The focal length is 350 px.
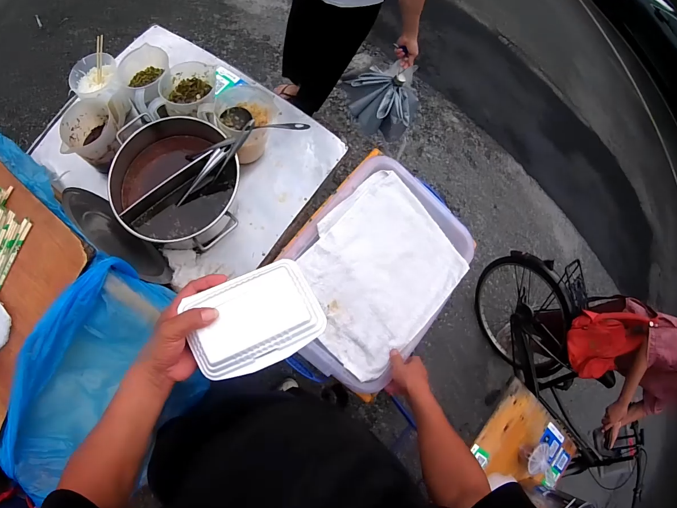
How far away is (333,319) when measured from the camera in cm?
76.2

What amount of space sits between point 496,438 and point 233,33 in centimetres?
223.3

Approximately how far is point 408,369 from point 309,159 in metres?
0.613

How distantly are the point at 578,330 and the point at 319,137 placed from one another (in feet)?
4.008

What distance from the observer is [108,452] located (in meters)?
0.292

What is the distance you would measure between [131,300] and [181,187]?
379 mm

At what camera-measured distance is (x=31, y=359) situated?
1.331 ft

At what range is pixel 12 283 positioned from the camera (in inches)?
16.49

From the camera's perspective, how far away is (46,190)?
482 millimetres

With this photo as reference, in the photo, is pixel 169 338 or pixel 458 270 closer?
pixel 169 338

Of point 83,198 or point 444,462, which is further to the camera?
point 83,198

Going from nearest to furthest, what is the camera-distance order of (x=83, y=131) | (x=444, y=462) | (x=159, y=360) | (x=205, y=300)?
1. (x=159, y=360)
2. (x=205, y=300)
3. (x=444, y=462)
4. (x=83, y=131)

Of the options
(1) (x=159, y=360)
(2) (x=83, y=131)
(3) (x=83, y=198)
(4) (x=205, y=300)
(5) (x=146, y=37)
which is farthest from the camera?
(5) (x=146, y=37)

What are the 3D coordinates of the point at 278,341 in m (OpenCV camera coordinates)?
(-0.070, 0.104, 0.404)

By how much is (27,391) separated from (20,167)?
447 mm

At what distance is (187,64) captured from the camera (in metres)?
0.716

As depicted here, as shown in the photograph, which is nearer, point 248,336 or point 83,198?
point 248,336

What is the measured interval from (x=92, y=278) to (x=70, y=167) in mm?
552

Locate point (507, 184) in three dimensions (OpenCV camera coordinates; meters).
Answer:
(1.093, -0.452, 2.043)

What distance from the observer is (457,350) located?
1.780 metres

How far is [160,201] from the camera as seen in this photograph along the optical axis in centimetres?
76.1

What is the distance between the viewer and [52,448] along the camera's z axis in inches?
16.22

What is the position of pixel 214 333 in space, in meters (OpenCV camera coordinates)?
(-0.150, 0.096, 0.399)
